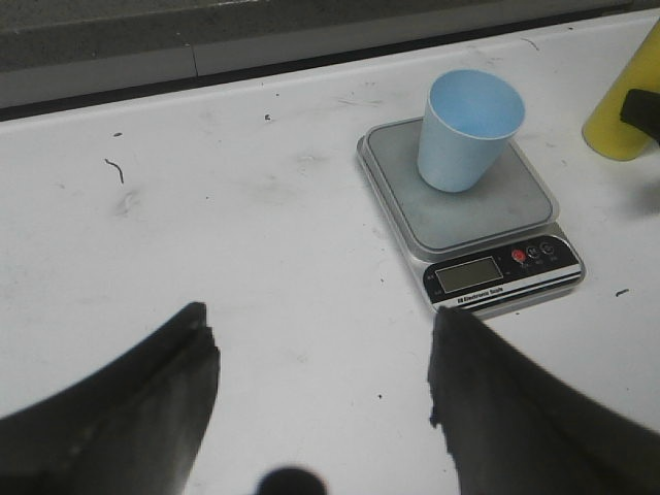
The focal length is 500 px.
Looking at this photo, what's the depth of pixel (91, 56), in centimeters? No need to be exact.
Roughly 47 centimeters from the viewpoint.
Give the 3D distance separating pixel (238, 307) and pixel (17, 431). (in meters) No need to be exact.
They're about 0.35 meters apart.
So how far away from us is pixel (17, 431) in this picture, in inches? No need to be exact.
It's roughly 3 inches from the lens.
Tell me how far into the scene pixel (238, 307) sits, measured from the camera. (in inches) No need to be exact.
Roughly 16 inches from the viewpoint.
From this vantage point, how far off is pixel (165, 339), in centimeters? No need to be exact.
I'd say 10 centimeters.
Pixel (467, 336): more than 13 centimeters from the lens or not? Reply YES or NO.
NO
